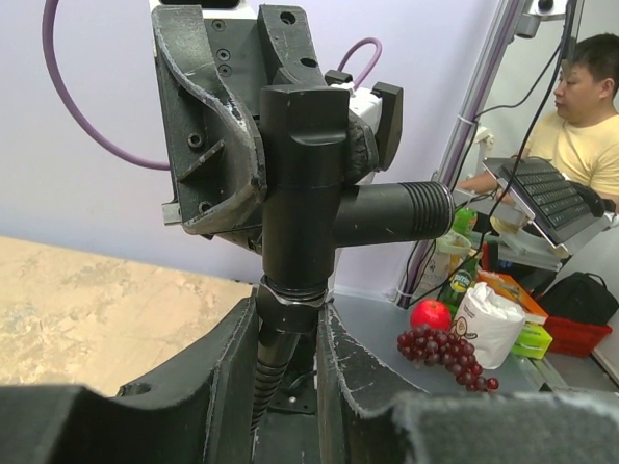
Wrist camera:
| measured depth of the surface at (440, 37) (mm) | 722 |
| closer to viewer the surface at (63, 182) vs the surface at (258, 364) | surface at (258, 364) |
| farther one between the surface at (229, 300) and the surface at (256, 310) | surface at (229, 300) |
